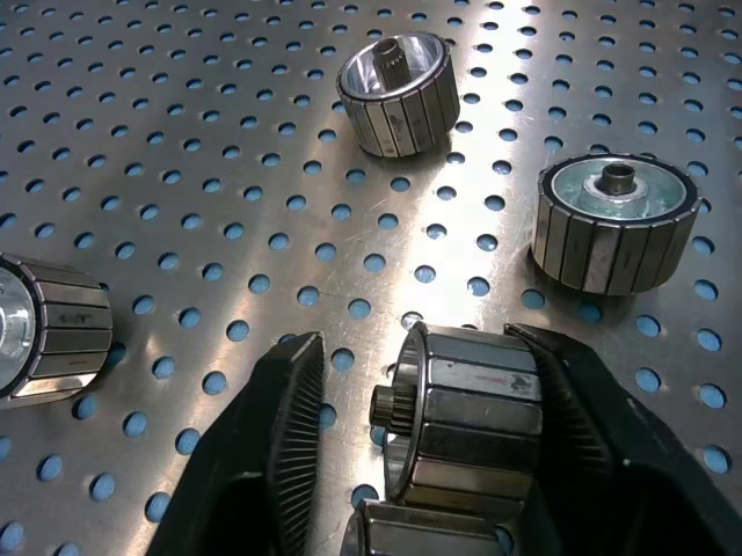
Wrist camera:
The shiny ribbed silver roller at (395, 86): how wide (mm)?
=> 35 millimetres
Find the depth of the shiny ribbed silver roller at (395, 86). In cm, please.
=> 13.6 centimetres
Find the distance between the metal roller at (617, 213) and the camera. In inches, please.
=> 4.1 inches
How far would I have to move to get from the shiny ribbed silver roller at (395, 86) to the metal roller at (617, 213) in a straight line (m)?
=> 0.073 metres
